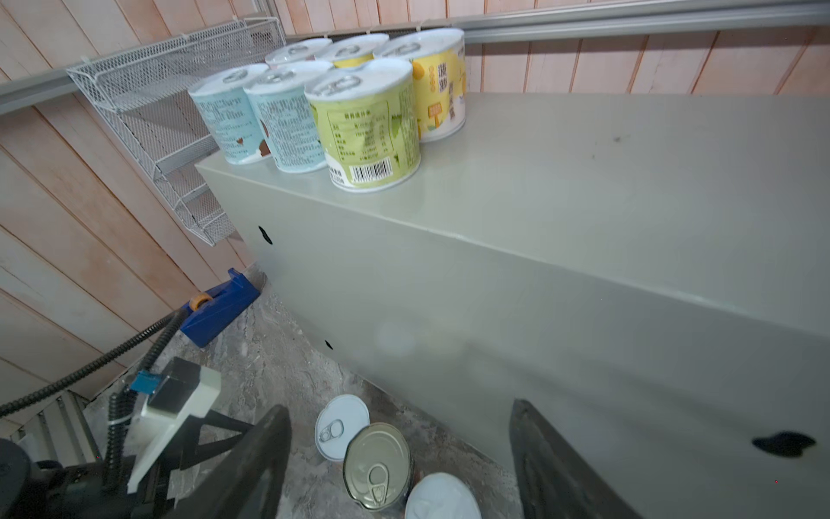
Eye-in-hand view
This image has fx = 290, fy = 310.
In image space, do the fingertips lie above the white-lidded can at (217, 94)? no
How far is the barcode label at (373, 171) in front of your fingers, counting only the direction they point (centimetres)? 14.2 cm
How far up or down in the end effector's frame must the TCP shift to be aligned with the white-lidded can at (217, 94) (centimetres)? 9.0 cm up
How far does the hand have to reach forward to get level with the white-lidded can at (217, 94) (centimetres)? 21.5 cm
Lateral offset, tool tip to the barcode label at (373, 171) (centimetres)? 1.2 cm left
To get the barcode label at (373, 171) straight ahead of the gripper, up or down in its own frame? up
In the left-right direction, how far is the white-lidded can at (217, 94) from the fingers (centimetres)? 14.6 cm left
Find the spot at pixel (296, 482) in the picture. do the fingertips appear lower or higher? higher
